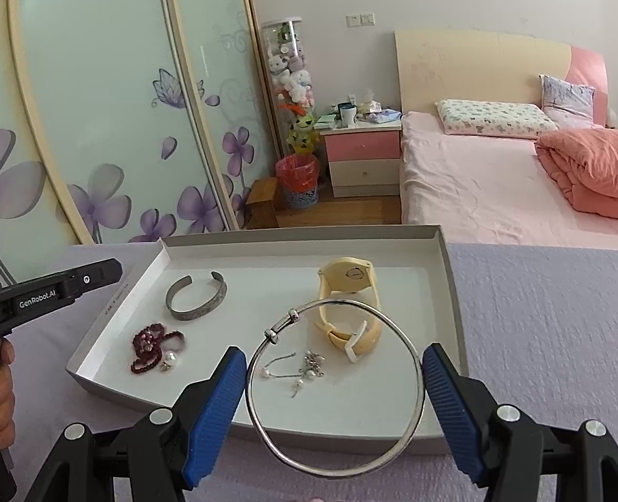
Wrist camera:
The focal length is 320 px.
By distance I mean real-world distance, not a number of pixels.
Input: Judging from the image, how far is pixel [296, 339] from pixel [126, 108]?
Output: 1146 millimeters
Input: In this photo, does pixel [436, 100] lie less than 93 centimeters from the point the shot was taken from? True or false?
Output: false
